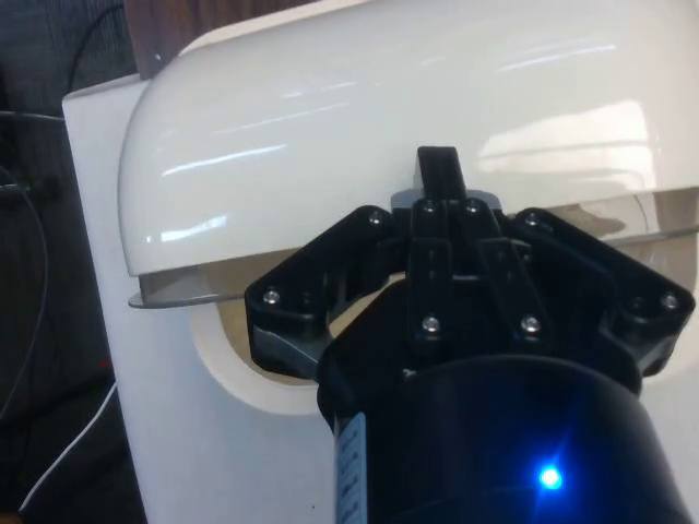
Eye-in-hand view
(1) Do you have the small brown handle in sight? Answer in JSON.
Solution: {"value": false}
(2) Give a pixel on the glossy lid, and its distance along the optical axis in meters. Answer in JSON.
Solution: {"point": [360, 121], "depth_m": 0.261}
